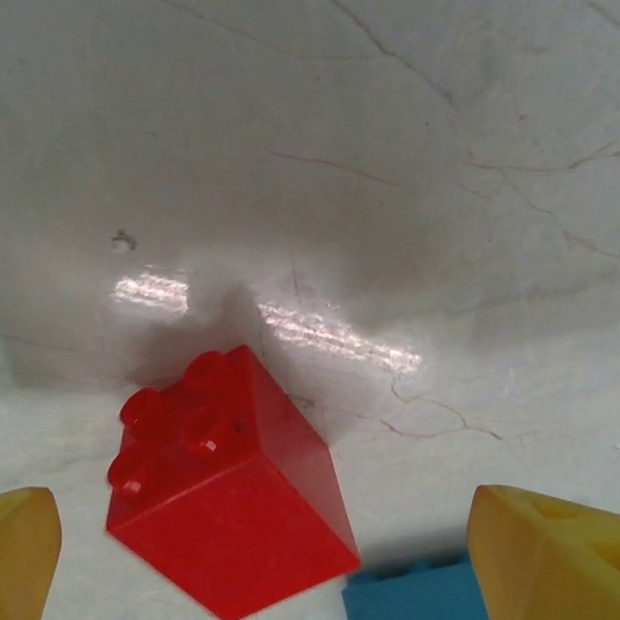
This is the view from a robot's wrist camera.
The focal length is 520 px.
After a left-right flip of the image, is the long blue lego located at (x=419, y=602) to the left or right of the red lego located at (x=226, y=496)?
Left
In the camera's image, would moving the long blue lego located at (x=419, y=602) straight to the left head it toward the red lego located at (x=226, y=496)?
Yes
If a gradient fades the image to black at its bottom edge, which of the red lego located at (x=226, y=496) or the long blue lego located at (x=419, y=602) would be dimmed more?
The long blue lego
